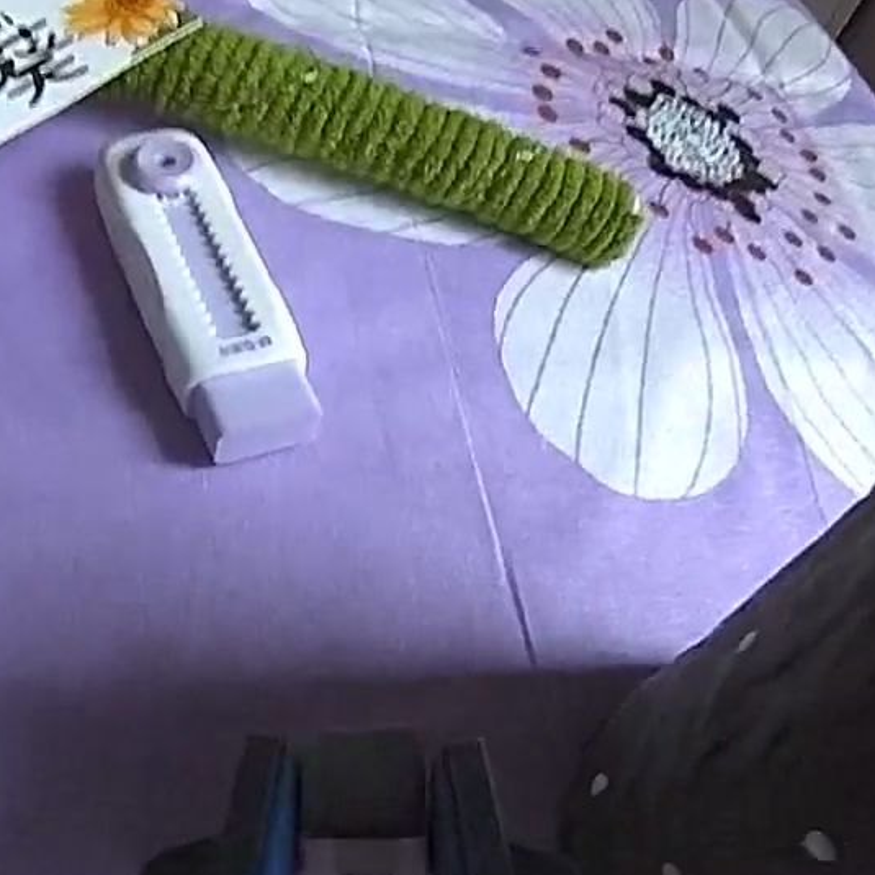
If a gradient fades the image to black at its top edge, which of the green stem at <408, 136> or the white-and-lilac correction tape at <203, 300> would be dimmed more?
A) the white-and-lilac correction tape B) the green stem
B)

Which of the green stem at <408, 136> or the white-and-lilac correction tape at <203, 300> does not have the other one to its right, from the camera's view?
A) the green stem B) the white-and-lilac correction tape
A)

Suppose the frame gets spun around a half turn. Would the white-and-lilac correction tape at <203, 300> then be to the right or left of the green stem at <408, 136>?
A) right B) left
A)

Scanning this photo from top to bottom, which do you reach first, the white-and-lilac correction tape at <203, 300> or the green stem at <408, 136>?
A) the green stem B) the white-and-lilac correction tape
A)

